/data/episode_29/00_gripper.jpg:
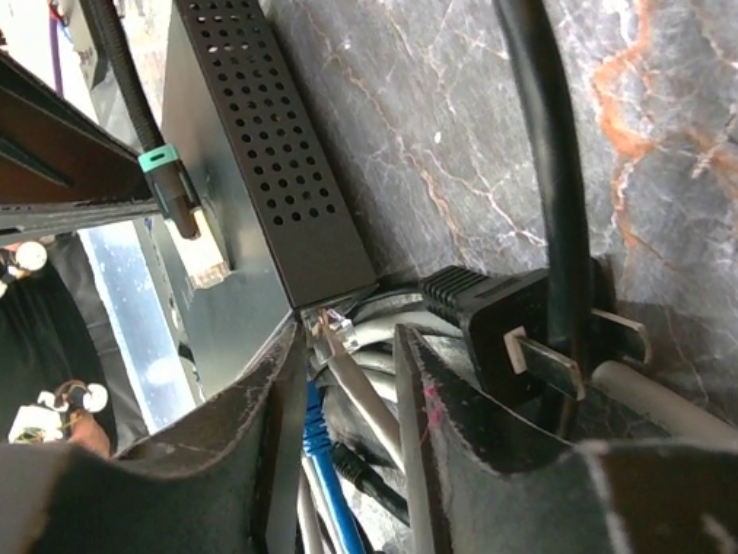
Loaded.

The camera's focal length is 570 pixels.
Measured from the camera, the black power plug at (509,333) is 4 inches away.
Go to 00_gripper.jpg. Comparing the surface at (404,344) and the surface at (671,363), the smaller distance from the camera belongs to the surface at (671,363).
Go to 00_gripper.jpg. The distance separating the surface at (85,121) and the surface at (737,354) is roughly 8 inches.
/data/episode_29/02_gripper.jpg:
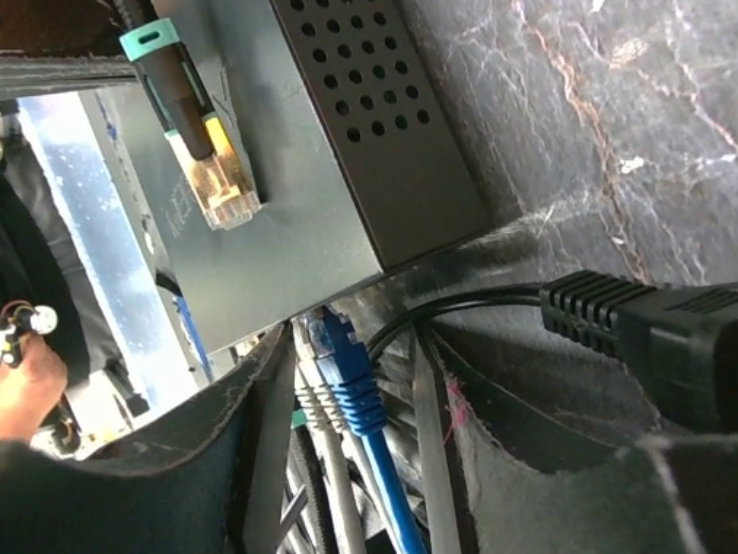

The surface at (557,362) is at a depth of 5 inches.
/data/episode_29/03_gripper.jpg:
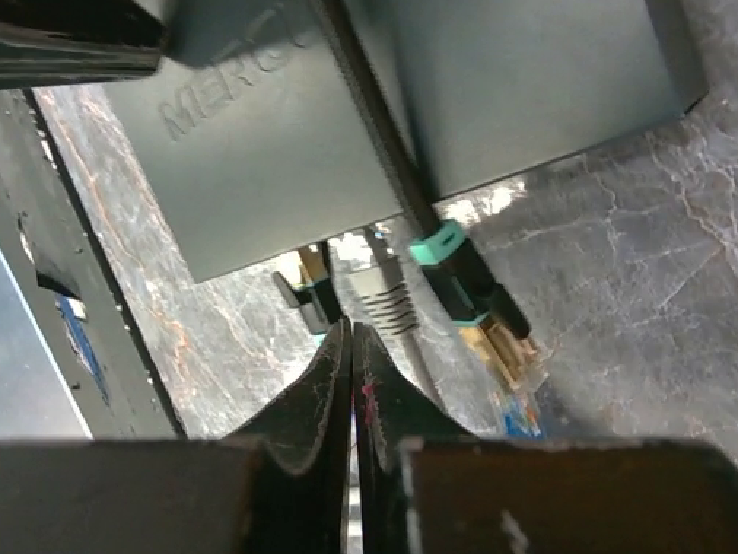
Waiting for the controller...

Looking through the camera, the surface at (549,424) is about 7 inches away.
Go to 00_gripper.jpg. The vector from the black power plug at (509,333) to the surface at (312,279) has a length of 2 inches.
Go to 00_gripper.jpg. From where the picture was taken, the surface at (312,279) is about 6 inches away.
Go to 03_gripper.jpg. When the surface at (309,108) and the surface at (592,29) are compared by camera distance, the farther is the surface at (309,108).
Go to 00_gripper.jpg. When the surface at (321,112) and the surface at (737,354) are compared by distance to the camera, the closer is the surface at (737,354).
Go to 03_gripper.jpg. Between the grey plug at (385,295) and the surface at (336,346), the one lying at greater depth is the grey plug at (385,295).
